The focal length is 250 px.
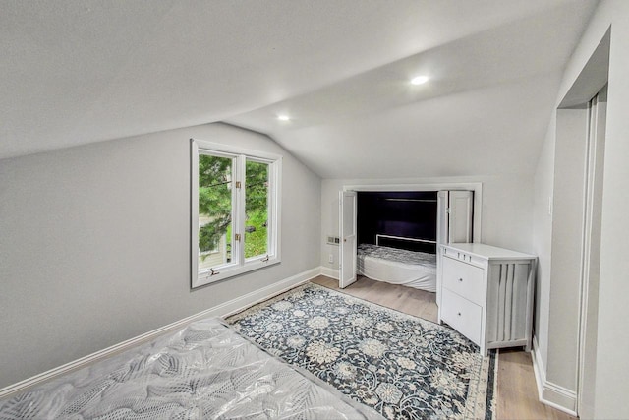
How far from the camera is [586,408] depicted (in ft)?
4.98

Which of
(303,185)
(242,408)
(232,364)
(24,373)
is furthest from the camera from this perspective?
(303,185)

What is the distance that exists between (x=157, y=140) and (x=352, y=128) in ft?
6.54

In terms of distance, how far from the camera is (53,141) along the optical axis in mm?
1425

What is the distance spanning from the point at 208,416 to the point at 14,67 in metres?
1.36

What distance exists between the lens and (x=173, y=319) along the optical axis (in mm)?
2545

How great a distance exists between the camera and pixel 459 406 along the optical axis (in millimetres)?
1692

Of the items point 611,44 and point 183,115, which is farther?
point 183,115

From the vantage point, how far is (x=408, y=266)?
3.73m

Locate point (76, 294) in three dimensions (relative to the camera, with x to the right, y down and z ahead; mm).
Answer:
(-1851, 656, 1941)

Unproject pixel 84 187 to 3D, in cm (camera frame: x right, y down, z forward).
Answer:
(-181, -18, 196)

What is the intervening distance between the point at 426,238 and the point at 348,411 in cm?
332

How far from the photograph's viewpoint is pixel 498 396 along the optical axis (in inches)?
70.5

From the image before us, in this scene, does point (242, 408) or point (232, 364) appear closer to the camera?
point (242, 408)

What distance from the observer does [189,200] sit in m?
2.64

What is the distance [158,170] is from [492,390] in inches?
131

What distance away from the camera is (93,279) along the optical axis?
203 cm

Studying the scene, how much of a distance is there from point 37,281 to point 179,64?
2.06 m

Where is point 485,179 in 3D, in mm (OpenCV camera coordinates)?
(2065, -369, 3027)

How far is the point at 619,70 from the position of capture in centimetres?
81

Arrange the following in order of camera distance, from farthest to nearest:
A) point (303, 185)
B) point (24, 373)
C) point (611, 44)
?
point (303, 185)
point (24, 373)
point (611, 44)

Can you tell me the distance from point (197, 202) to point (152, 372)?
66.2 inches

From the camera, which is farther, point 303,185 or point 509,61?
point 303,185
